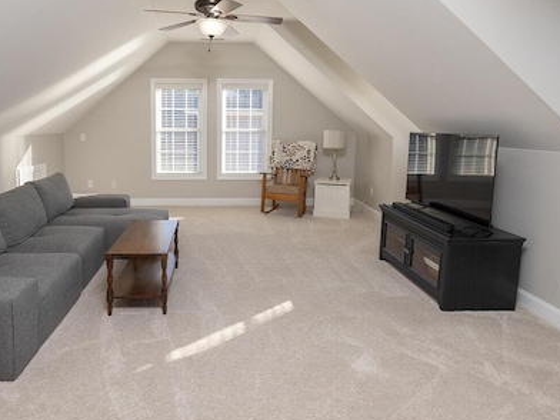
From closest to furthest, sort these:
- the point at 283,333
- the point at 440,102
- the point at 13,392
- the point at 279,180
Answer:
the point at 13,392 < the point at 283,333 < the point at 440,102 < the point at 279,180

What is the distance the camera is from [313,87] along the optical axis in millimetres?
6742

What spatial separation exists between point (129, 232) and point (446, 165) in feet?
9.38

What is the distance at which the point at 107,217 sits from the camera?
14.3 ft

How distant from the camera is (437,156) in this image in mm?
4034

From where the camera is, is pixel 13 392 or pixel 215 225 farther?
pixel 215 225

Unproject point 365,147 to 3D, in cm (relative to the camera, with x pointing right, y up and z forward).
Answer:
(136, 104, 720)

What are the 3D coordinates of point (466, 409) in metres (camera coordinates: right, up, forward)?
(0.90, -0.97, 2.34)

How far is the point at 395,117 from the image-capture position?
5.77 meters

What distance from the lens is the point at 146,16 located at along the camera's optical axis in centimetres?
441

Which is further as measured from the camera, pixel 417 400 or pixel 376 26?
pixel 376 26

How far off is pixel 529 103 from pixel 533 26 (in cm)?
52

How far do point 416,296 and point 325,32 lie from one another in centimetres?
248

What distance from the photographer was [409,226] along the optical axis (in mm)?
4088

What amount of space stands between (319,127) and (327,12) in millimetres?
3840

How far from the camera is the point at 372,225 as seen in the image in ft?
20.9

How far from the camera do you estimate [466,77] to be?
3125mm

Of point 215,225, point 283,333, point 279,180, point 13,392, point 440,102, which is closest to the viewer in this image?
point 13,392

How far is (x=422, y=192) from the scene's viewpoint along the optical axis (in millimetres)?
4333

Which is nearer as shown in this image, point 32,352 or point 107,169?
point 32,352

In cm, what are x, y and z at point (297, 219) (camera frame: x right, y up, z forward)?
(24, -12, 655)

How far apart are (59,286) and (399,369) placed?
7.27 feet

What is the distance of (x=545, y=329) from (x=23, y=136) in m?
5.80
